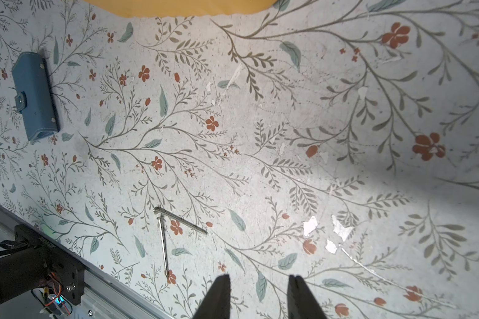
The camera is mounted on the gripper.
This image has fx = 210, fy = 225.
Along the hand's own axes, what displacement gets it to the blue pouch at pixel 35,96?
It's 12.8 inches left, 1.7 inches up and 9.5 inches forward in the gripper's frame.
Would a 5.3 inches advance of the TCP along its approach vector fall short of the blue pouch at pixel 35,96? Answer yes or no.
yes
